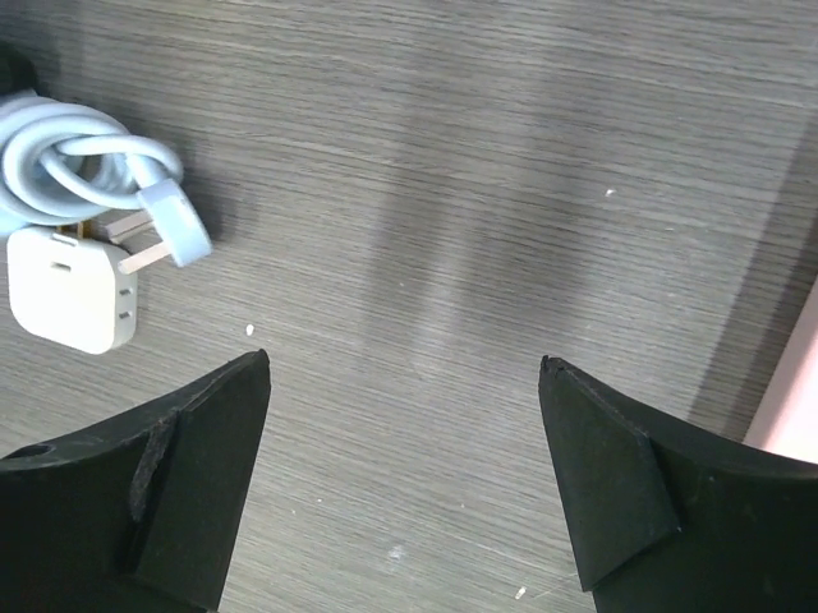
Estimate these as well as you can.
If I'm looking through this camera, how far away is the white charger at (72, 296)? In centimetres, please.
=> 24.6 centimetres.
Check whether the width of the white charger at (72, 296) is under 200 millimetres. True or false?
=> True.
